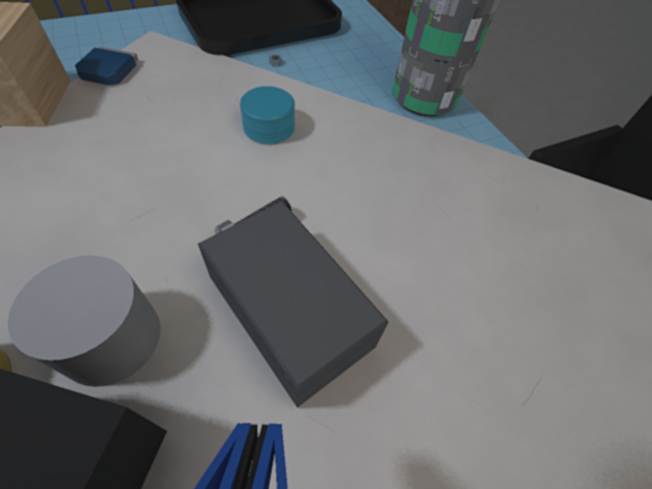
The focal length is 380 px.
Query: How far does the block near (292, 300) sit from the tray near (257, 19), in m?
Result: 0.302
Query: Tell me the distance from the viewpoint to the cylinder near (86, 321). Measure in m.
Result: 0.144
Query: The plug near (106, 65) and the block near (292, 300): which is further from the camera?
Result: plug
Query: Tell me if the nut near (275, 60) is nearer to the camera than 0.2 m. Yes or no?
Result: no
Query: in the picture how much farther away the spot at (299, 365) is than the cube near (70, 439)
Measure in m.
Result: 0.030
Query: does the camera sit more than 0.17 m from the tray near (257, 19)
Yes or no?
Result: yes
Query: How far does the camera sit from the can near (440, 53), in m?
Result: 0.251
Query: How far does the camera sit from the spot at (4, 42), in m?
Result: 0.219
